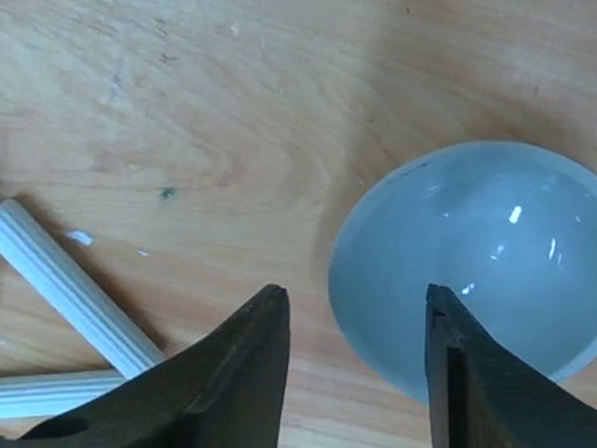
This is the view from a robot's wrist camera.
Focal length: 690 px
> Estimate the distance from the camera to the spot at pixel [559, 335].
150 mm
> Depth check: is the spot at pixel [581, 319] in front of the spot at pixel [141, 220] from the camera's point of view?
yes
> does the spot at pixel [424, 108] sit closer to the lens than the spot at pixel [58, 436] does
no
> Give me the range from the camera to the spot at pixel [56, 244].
172 mm
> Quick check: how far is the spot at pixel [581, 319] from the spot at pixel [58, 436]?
114 mm
